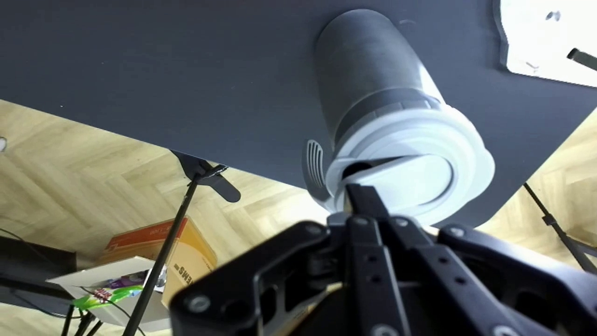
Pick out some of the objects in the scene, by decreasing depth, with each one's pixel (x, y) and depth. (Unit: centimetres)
1. orange cardboard box: [190, 257], 149.1 cm
2. green snack package: [100, 297], 145.1 cm
3. black tripod stand: [200, 171], 131.2 cm
4. black tripod stand: [578, 249], 106.2 cm

